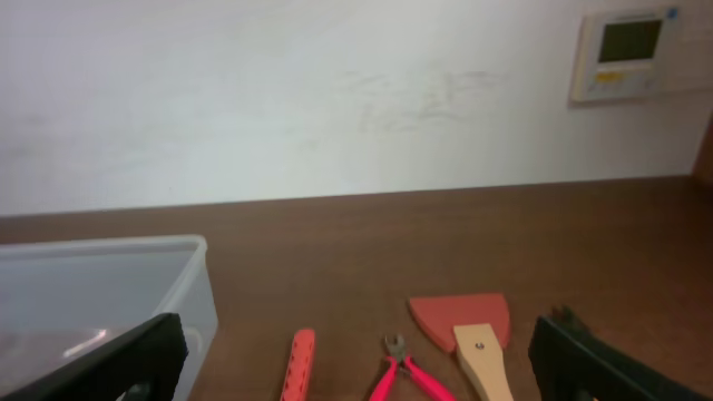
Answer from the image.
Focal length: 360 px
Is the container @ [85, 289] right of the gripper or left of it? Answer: Left.
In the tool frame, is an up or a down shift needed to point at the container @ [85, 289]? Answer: Down.
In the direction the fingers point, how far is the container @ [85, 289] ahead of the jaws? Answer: Approx. 21.9 centimetres.
